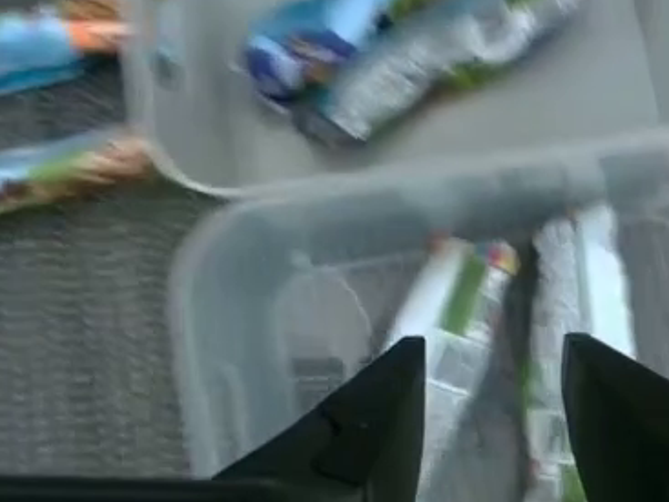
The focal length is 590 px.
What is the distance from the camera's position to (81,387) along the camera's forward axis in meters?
0.26

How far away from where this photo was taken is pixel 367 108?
0.22 metres

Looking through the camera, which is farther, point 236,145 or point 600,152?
point 236,145

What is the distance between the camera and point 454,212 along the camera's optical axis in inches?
8.10

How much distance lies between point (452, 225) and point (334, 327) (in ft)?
0.21

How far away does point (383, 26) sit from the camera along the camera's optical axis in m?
0.23

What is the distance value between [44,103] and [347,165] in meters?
0.13

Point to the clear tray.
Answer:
(217, 272)

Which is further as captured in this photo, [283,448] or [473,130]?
[473,130]

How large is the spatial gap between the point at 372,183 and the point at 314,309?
80 millimetres

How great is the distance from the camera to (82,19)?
237 millimetres

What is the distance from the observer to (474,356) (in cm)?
20.6

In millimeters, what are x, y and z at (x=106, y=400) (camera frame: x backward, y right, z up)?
(-257, -92, -62)

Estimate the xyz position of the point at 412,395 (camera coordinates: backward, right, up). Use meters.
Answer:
(-0.087, 0.012, -0.022)

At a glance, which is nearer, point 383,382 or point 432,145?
point 383,382

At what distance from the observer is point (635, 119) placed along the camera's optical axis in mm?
244

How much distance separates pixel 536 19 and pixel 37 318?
0.781 feet

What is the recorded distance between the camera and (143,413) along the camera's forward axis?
25.5cm
